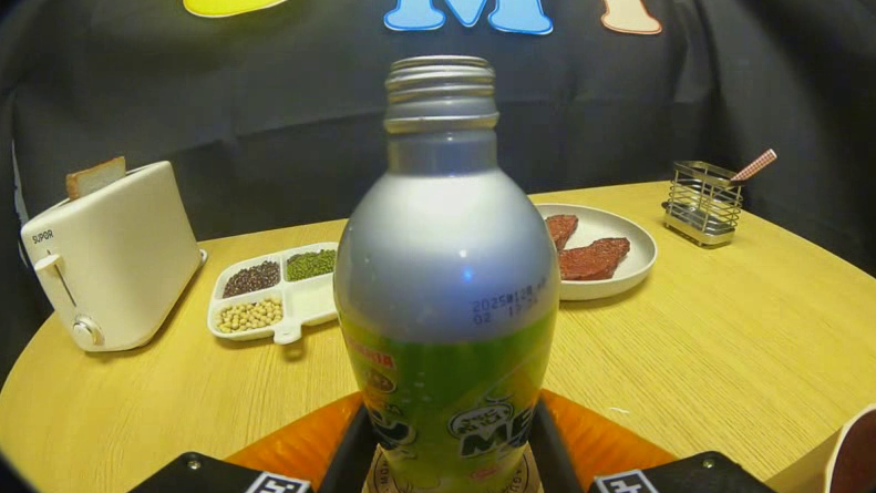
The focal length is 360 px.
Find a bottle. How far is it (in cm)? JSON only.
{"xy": [445, 263], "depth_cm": 7.8}
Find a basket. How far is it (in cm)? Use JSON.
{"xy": [706, 196], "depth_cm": 40.1}
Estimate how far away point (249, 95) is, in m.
0.47
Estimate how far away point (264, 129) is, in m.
0.50
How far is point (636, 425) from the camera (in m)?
0.17
